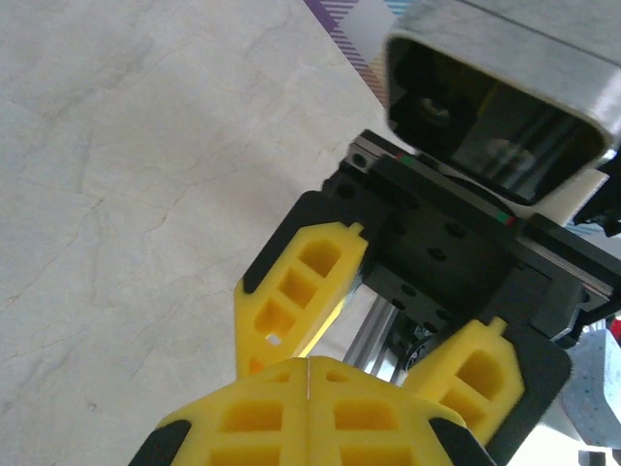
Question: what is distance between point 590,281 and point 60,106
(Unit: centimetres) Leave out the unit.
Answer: 38.7

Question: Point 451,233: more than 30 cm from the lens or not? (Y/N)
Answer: N

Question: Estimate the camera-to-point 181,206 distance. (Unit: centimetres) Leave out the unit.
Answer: 36.5

